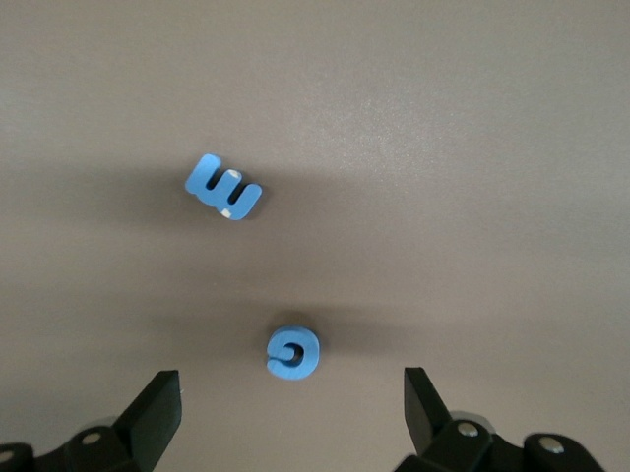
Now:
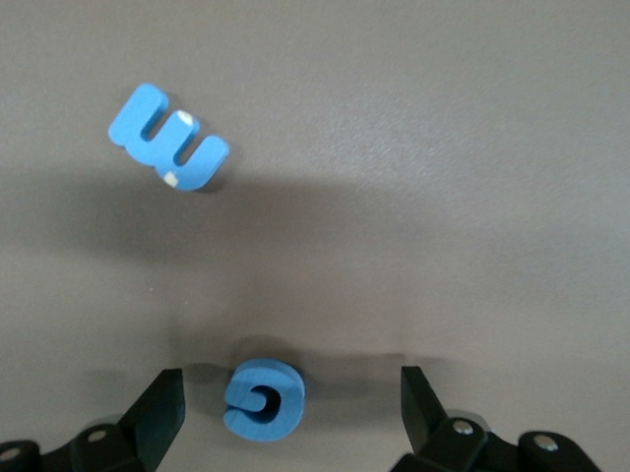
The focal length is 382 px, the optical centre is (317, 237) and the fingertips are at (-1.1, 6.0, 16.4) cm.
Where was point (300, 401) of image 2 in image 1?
[317, 352]
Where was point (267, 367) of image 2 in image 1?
[294, 330]
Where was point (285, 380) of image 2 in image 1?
[306, 338]
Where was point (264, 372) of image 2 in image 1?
[292, 334]
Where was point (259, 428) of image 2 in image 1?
[290, 370]
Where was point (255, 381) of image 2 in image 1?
[286, 340]
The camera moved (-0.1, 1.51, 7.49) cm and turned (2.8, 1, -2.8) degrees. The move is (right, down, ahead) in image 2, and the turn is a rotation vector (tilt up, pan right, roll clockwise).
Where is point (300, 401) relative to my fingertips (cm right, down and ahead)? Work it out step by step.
Match in image 1: (317, 352)
Lens distortion: small
Corrected for the turn = (317, 352) rotated by (-2.8, -1, 2.8) degrees = (304, 372)
Disparity in y = 372 - 401 = -29 px
Pixels from centre = 372 - 237 = 135 px
Depth = (focal length * move down - pixels from centre * move ahead) / disparity = (382 * 1.51 - 135 * 7.49) / (-29) = (576.82 - 1011.15) / (-29) = -434.33 / (-29) = 15.0 cm
Right of the camera = (x - centre x) * depth / focal length = (300 - 317) * 15.0 / 382 = -0.7 cm
Down from the camera = (y - centre y) * depth / focal length = (401 - 237) * 15.0 / 382 = 6.4 cm
Offset = (right, down, depth) - fingertips = (-0.7, 6.4, 15.0) - (-1.1, 6.0, 16.4) = (0.4, 0.4, -1.4) cm
Between the fingers? yes
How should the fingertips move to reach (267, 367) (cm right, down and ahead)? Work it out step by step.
Match in image 1: (294, 330)
Lens distortion: small
Corrected for the turn = (294, 330) rotated by (-2.8, -1, 2.8) degrees = (282, 349)
Disparity in y = 349 - 367 = -18 px
Pixels from centre = 349 - 237 = 112 px
Depth = (focal length * move down - pixels from centre * move ahead) / disparity = (382 * 1.51 - 112 * 7.49) / (-18) = (576.82 - 838.88) / (-18) = -262.06 / (-18) = 14.6 cm
Right of the camera = (x - centre x) * depth / focal length = (267 - 317) * 14.6 / 382 = -1.9 cm
Down from the camera = (y - centre y) * depth / focal length = (367 - 237) * 14.6 / 382 = 5.0 cm
Offset = (right, down, depth) - fingertips = (-1.9, 5.0, 14.6) - (-1.1, 6.0, 16.4) = (-0.8, -1.0, -1.8) cm
Between the fingers? maybe
